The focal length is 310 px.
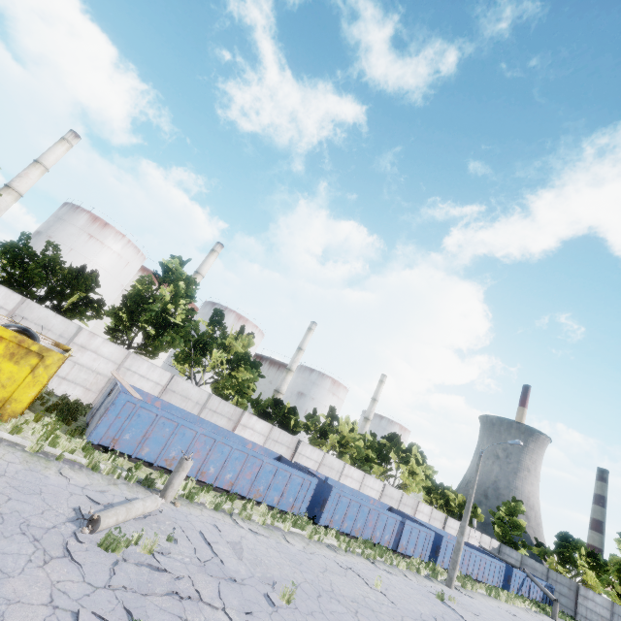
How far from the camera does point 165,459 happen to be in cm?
1352

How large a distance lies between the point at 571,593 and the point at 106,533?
2107 inches

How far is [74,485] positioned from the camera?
880 cm

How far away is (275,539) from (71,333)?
1520 centimetres

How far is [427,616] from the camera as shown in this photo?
12.9m

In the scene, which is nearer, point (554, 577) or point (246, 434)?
point (246, 434)

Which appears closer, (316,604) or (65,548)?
(65,548)

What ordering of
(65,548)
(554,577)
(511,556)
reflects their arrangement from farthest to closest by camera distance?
(511,556) > (554,577) > (65,548)

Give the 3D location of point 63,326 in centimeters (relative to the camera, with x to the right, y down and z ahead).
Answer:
(-1373, 89, 1727)

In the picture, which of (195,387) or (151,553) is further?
(195,387)

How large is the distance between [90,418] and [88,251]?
37058mm

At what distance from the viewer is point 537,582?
30953mm

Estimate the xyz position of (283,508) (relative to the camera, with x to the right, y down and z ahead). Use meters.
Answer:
(-1.43, 10.63, 16.64)

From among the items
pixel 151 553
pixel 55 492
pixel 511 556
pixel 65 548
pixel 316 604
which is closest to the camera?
pixel 65 548

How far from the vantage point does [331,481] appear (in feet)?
78.0

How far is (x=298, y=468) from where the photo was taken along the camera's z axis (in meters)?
19.5

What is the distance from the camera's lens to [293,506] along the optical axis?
16.9 metres

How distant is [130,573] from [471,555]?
30.6m

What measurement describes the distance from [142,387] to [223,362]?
6.38m

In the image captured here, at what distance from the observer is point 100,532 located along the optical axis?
7270 millimetres

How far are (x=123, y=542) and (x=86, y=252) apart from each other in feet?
151

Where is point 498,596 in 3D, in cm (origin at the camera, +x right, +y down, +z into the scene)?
(1485, 2261, 2456)

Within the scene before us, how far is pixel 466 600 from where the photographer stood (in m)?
19.1
